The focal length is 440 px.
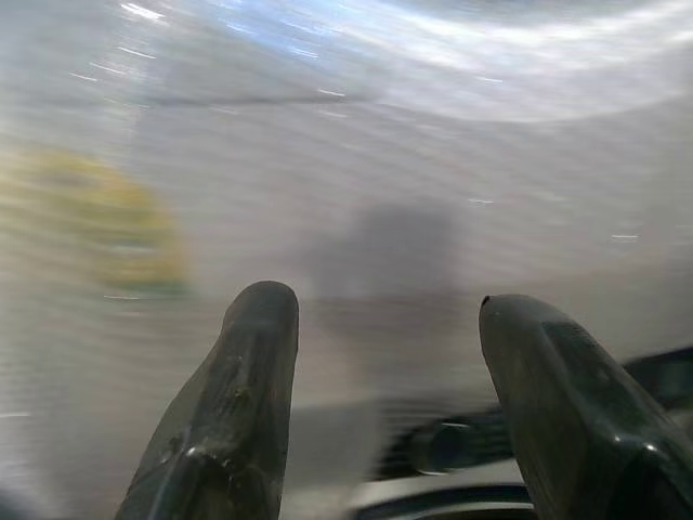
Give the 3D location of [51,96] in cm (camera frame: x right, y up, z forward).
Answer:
(-10.6, 5.8, 15.5)

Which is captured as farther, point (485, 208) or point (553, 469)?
point (485, 208)

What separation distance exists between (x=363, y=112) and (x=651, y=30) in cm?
12.4

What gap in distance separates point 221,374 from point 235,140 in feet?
0.423

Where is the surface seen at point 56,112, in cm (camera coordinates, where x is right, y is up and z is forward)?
(-10.6, 5.3, 15.8)

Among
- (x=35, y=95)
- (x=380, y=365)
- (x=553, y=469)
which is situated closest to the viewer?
(x=553, y=469)

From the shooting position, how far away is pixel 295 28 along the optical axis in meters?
0.156

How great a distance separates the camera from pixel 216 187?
183mm

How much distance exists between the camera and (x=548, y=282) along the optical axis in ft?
0.791

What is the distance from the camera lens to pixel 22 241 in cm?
17.7

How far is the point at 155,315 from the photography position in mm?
213

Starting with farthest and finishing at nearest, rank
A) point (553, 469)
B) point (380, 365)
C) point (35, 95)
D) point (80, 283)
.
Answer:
point (380, 365) → point (80, 283) → point (35, 95) → point (553, 469)

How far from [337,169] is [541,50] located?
95 millimetres

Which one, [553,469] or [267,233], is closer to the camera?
[553,469]

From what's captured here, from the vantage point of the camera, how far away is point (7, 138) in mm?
160

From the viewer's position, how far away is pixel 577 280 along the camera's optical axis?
9.65 inches

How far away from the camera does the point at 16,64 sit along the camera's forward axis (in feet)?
0.487

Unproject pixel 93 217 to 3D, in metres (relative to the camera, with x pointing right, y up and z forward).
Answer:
(-0.106, 0.018, 0.181)

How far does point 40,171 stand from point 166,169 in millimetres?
46

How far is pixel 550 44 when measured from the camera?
175 mm

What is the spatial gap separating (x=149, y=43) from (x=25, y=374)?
0.158m
